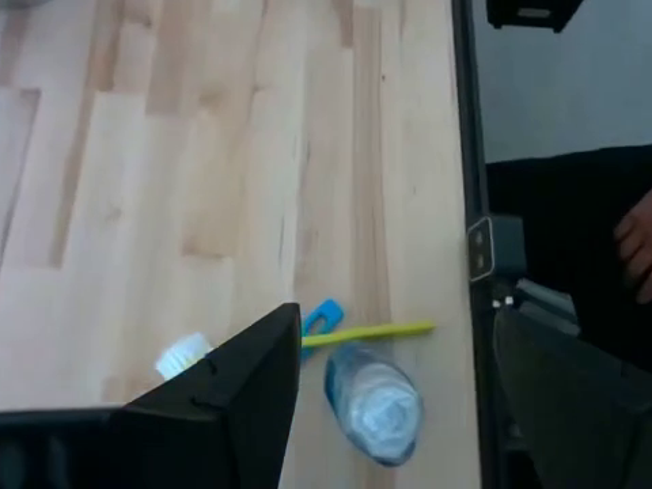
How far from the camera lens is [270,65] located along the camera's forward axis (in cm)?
46.0

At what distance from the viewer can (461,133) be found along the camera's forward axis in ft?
1.436

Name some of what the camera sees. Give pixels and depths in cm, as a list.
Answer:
- yellow-green brush [363, 330]: 36.5 cm
- teal brush [322, 315]: 38.0 cm

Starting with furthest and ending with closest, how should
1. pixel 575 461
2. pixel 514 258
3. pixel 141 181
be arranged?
pixel 141 181, pixel 514 258, pixel 575 461

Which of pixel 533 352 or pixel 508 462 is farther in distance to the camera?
pixel 508 462

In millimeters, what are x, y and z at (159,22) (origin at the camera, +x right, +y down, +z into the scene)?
(-170, -229, 468)

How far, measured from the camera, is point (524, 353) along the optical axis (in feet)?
0.280

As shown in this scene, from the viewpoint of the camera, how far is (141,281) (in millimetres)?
384

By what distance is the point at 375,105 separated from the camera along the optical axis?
45.1cm

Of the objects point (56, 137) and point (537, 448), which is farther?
point (56, 137)

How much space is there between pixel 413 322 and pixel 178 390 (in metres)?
0.335

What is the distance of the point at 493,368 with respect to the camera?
1.192ft

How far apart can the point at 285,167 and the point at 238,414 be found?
373 mm

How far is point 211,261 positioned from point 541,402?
34.3 cm

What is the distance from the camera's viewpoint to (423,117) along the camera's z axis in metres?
0.450

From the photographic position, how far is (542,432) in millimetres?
83

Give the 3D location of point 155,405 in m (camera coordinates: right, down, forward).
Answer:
(-0.023, 0.022, 0.061)

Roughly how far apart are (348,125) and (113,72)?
234 millimetres
